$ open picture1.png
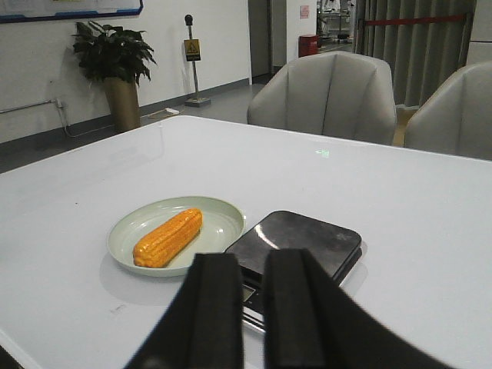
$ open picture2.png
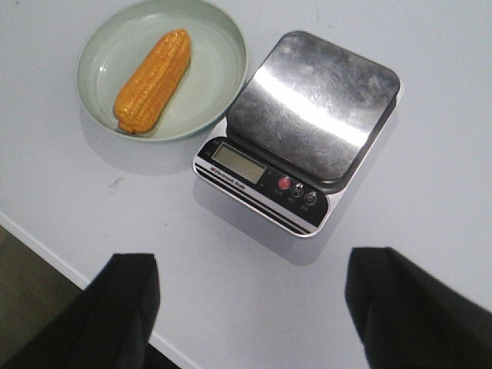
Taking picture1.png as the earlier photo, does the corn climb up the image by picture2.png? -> Yes
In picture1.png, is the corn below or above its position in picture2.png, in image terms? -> Below
